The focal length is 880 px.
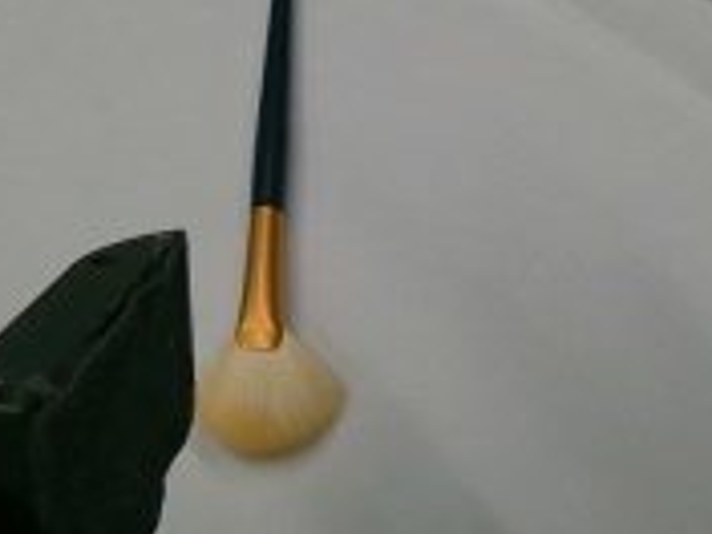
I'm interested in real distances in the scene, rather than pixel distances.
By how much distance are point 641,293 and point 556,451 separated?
0.040 m

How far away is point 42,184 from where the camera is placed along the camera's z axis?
214mm

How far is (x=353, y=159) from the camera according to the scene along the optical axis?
0.208m

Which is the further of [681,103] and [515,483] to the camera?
[681,103]

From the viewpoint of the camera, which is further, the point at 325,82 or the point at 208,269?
the point at 325,82

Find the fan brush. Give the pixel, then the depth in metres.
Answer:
(269, 321), 0.174 metres

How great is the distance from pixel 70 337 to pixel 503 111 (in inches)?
6.16

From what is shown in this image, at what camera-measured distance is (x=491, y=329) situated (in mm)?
175

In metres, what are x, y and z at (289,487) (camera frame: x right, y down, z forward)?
(-0.011, 0.039, 0.159)

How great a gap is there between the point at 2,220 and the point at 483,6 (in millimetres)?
137

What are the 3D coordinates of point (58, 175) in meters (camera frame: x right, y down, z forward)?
(-0.071, -0.022, 0.216)

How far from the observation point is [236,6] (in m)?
0.252

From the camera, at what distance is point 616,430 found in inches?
6.24

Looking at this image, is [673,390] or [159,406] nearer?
[159,406]

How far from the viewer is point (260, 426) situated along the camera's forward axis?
16.3cm

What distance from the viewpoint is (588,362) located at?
6.60 inches

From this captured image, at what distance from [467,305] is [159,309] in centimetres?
10.0

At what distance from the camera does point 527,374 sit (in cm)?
16.8
